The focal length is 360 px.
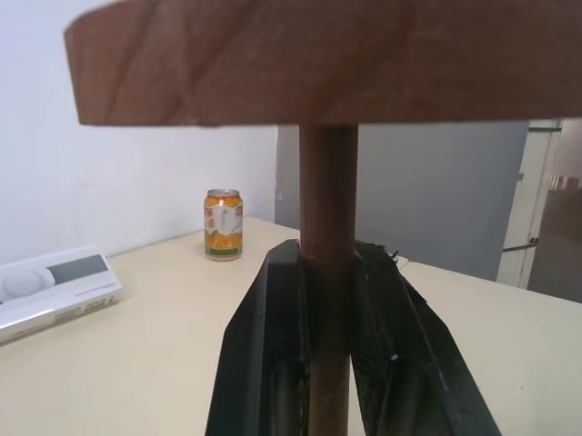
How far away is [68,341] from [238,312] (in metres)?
0.396

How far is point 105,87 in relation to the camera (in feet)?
0.214

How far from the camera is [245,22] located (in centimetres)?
5.1

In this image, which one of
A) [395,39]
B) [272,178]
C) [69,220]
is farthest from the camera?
[272,178]

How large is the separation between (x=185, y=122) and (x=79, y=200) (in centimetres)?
54.7

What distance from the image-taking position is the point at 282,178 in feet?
2.935

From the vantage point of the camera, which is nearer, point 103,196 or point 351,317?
point 351,317

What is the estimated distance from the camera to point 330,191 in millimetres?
74

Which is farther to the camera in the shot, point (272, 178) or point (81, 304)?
point (272, 178)

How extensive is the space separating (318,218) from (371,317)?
2.3cm

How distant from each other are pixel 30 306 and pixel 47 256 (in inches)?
2.80

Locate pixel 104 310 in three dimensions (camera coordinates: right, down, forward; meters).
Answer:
(-0.226, 0.109, 0.432)

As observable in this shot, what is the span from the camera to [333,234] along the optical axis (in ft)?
0.252

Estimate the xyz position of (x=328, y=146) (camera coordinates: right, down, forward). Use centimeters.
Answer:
(0.8, -1.5, 7.1)

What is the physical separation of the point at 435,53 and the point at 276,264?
50mm

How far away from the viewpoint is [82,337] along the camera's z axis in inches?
15.08

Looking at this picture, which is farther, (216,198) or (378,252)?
(216,198)

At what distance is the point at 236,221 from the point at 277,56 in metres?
0.539

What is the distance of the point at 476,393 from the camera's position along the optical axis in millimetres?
55

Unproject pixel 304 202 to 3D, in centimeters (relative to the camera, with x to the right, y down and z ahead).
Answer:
(0.3, -0.4, 7.8)

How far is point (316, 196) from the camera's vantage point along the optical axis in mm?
75

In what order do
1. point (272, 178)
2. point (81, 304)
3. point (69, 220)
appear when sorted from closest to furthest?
point (81, 304) → point (69, 220) → point (272, 178)

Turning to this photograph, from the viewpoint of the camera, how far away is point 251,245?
64.9 centimetres
